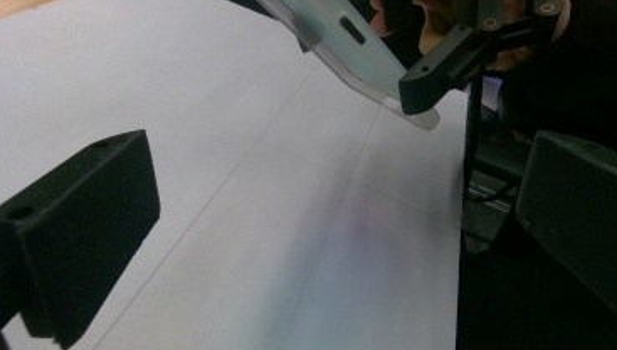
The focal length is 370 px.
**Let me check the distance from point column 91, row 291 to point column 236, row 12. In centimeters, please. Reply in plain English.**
Point column 236, row 12 lies at a distance from point column 91, row 291 of about 51.4 cm.

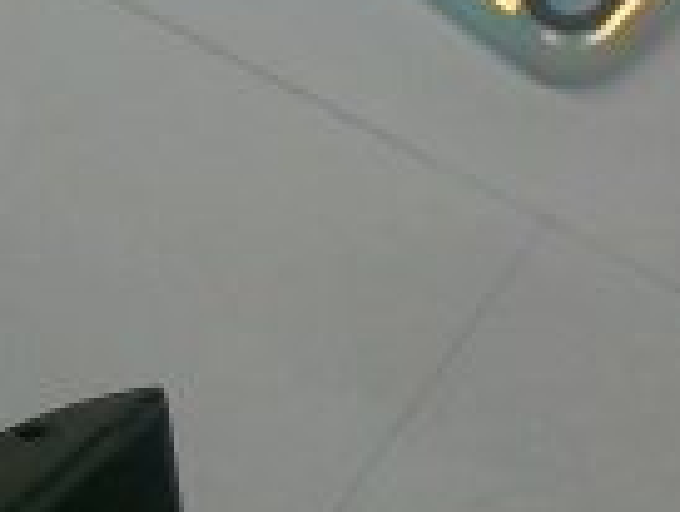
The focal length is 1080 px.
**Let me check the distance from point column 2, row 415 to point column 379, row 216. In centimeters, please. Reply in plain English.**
Point column 379, row 216 lies at a distance from point column 2, row 415 of about 8.0 cm.

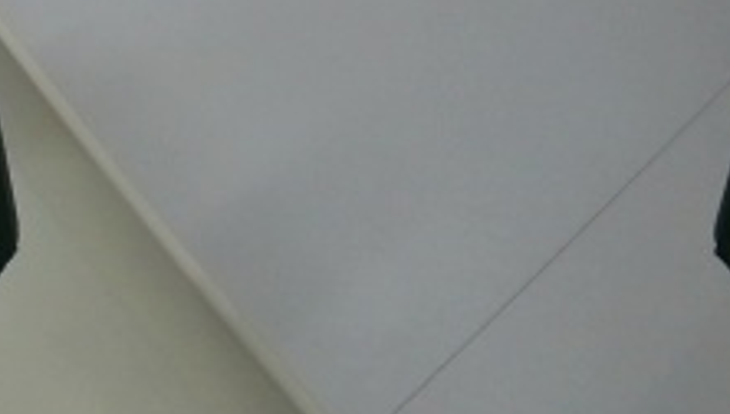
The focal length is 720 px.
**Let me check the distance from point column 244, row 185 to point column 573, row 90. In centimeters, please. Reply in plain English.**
Point column 573, row 90 lies at a distance from point column 244, row 185 of about 14.5 cm.

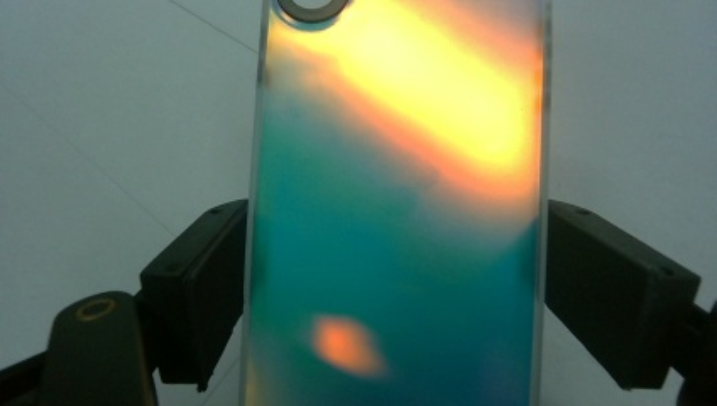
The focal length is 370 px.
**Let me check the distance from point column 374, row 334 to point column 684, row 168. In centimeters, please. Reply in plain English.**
Point column 684, row 168 lies at a distance from point column 374, row 334 of about 14.5 cm.

